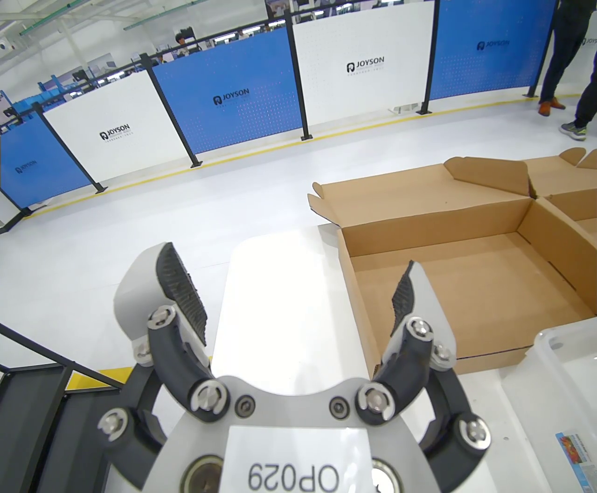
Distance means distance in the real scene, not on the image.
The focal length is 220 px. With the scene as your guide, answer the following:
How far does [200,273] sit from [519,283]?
57.09 inches

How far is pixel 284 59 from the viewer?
85.28 inches

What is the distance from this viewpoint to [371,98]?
2.46 m

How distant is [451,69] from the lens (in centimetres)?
223.3

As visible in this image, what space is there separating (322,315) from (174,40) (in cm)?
441.0

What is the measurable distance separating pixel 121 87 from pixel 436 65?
128.54 inches

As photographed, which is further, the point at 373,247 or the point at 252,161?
the point at 252,161

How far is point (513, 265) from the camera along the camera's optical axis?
1.060ft

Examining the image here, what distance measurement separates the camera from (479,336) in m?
0.27

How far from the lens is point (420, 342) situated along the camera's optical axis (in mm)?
75

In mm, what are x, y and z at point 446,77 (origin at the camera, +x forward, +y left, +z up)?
(2296, -1720, 1902)

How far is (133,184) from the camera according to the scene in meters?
2.64

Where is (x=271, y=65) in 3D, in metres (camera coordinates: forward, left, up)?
(2.188, 0.185, 1.881)

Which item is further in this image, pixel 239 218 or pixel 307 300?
pixel 239 218

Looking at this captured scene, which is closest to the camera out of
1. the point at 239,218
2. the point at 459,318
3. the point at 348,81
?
the point at 459,318

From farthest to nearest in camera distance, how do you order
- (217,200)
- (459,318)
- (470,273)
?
(217,200) > (470,273) > (459,318)

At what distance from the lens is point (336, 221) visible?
0.38m

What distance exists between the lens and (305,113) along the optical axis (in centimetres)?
253.8

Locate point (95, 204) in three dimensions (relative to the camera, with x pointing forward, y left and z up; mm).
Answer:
(2468, 2238, 535)

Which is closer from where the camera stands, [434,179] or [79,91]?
[434,179]

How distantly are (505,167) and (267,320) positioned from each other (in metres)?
0.48

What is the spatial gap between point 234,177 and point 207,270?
3.999 feet

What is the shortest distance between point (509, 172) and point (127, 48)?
4.72 metres
